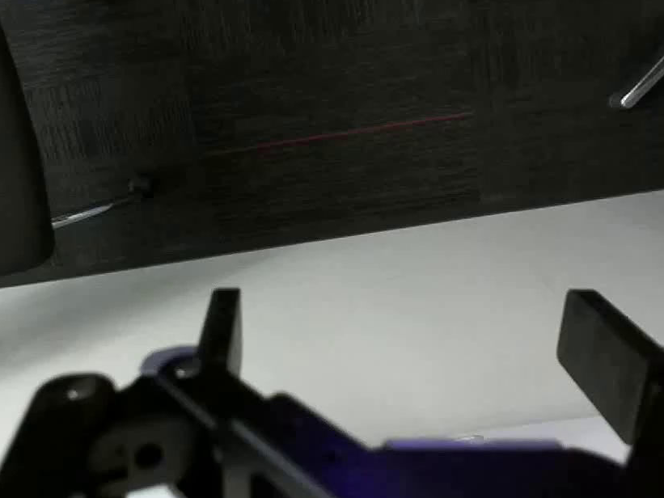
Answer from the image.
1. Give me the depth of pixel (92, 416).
Maybe 9.7 centimetres.
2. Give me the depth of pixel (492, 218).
Maybe 129.2 centimetres.
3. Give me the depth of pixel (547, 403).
Maybe 62.3 centimetres.
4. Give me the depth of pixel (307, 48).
Maybe 126.8 centimetres.
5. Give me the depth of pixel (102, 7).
Maybe 122.3 centimetres.
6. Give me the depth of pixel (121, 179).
Maybe 133.0 centimetres.
